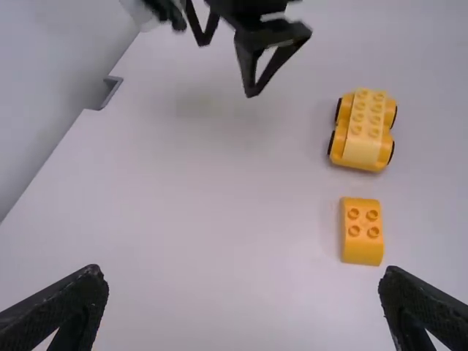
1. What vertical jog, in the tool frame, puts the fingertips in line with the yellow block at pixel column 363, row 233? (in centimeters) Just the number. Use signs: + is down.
7.9
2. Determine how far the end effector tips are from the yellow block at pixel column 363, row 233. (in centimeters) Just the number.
18.5
